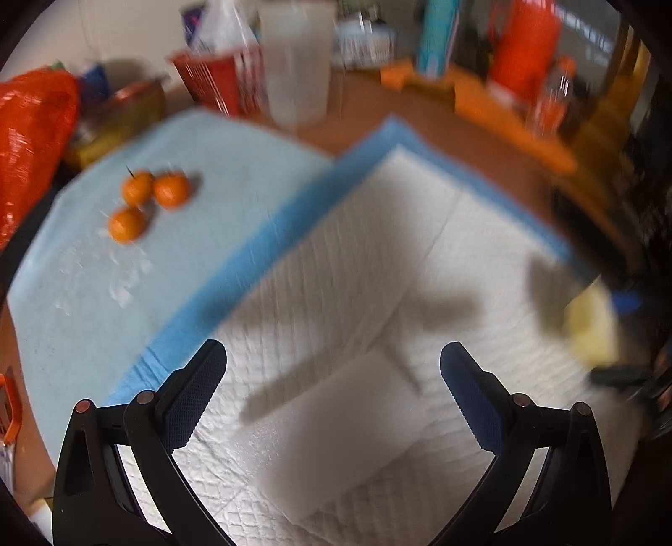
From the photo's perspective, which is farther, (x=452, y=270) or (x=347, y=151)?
(x=347, y=151)

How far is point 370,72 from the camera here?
1.117ft

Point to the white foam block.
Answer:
[336, 437]

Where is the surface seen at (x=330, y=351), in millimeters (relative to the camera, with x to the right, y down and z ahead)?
(-1, 42, 136)

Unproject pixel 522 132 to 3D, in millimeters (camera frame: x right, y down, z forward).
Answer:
(300, -226, 281)

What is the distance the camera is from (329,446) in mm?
111

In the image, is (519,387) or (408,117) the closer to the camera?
(519,387)

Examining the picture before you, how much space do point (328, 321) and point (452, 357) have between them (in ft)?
0.237

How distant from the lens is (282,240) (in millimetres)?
167

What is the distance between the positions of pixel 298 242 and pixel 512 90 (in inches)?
21.79

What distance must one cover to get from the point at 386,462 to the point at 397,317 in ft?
0.273

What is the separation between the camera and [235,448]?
0.351ft

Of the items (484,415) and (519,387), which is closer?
(484,415)

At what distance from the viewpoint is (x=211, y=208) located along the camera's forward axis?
18.1 cm

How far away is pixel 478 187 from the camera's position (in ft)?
0.671

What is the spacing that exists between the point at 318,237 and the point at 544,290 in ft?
0.608

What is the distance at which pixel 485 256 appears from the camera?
169 mm

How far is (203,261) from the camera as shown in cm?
16.0
